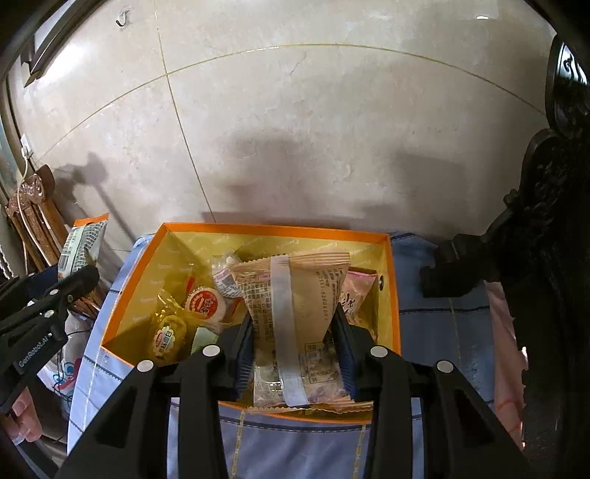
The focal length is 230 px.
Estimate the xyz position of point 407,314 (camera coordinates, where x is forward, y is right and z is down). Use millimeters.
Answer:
(306, 171, 97)

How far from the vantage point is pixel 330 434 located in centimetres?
20.7

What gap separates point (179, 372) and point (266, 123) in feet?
0.921

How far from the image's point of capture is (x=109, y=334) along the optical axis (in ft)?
0.638

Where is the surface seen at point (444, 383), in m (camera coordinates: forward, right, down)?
(0.053, 0.049, 0.044)

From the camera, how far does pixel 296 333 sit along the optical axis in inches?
3.67

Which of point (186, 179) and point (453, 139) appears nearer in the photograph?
point (453, 139)

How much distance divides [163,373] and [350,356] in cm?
7.0

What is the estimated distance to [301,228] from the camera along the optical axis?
28.6 cm

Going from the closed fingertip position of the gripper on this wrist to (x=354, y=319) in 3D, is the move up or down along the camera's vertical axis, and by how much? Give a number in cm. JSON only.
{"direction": "down", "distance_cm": 5.0}

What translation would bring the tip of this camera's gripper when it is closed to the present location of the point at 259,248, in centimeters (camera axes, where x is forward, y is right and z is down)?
(19.1, -5.1, -3.9)

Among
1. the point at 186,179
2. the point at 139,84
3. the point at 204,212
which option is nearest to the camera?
the point at 139,84

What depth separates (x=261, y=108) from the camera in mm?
241

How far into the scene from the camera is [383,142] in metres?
0.252

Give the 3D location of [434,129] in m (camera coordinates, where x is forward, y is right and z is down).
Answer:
(0.219, 0.178, -0.154)

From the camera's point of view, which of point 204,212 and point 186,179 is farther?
point 204,212

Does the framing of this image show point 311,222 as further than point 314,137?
Yes

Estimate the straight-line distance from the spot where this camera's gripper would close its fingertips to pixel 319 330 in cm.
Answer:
3.6

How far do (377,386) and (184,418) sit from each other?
0.059 metres

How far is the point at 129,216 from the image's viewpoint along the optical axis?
0.423 m

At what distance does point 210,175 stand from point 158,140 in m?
0.109

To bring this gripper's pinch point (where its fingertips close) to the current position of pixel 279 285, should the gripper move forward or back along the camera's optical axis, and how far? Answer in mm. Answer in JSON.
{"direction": "back", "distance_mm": 31}

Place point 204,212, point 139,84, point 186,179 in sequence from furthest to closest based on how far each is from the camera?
1. point 204,212
2. point 186,179
3. point 139,84

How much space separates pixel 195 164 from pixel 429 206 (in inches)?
14.58

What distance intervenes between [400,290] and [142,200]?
50.9cm

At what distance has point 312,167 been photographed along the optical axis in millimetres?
297

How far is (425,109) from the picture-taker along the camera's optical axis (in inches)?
8.03
